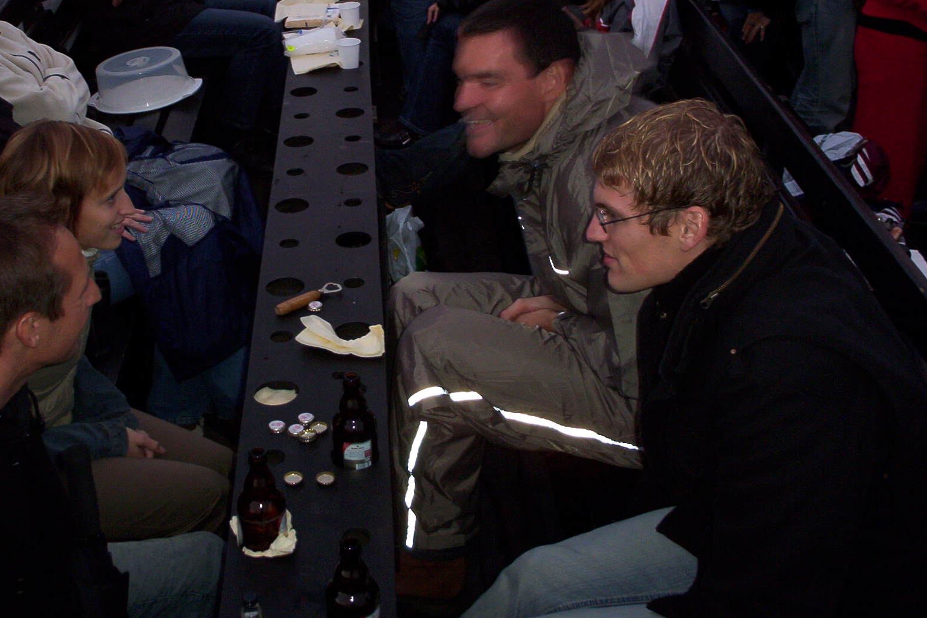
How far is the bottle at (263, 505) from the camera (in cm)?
186.1
